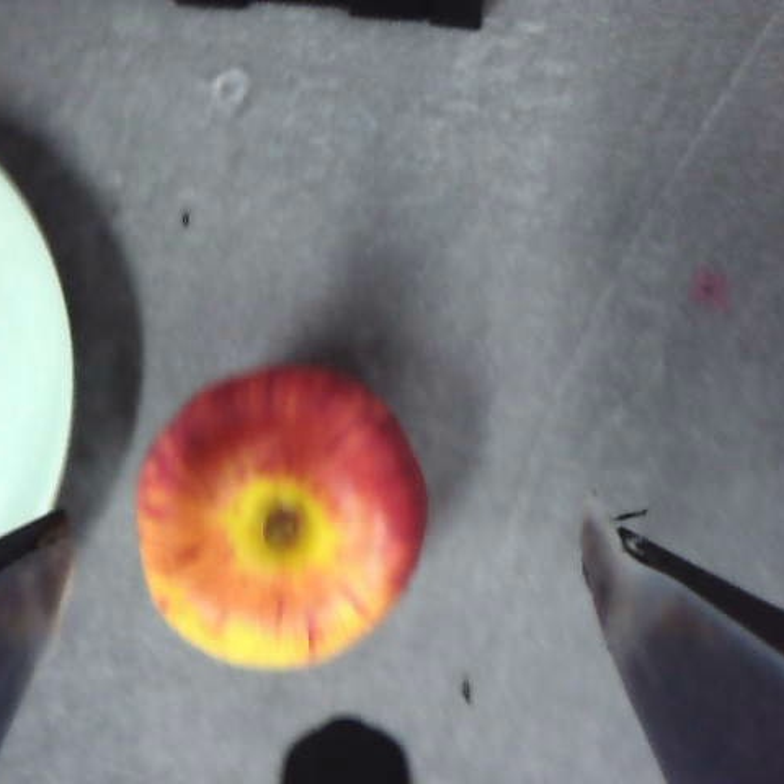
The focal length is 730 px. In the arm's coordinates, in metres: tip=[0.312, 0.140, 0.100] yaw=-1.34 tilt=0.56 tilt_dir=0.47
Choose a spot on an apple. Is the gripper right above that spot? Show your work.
Apple: at (283, 490)
Going straight down, the gripper lands at: (352, 530)
Offset right in the image: about -0.015 m
Offset up in the image: about 0.009 m
Image right, in the arm's axes = (cos(yaw), sin(yaw)) = (cos(-1.34), sin(-1.34)) = (0.229, -0.973)
Image up, in the arm's axes = (-sin(yaw), cos(yaw)) = (0.973, 0.229)
Move = offset right * image right + offset up * image up = -0.015 * (0.229, -0.973) + 0.009 * (0.973, 0.229) = (0.005, 0.017) m
New position = tip + move = (0.312, 0.140) + (0.005, 0.017) = (0.317, 0.157) m
Distance to move = sqrt(0.005^2 + 0.017^2) = 0.018 m
Lined up (within 0.02 m)? 0.018 < 0.02, so yes
